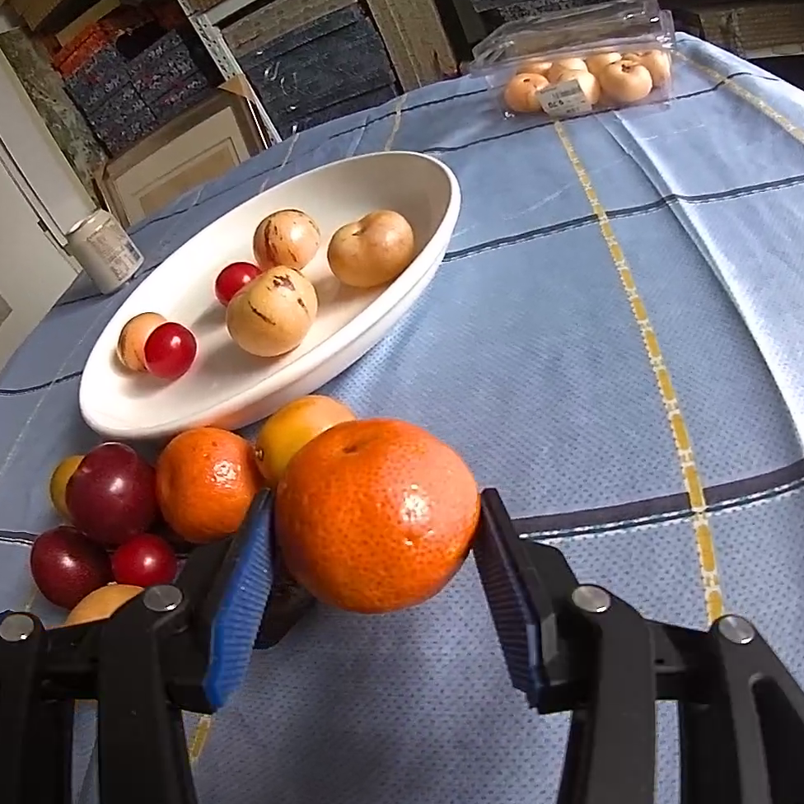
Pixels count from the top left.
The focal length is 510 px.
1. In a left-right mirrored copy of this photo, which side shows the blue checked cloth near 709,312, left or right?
left
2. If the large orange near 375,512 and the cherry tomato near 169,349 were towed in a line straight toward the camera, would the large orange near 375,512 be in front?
yes
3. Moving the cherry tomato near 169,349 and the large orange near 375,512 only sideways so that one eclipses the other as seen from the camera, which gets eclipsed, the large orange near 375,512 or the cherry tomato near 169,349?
the cherry tomato
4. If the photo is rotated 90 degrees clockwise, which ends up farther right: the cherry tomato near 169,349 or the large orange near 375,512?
the cherry tomato
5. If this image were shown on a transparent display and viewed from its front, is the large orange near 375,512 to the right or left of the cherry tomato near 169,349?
right
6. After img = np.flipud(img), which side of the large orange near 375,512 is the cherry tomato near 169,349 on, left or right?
left
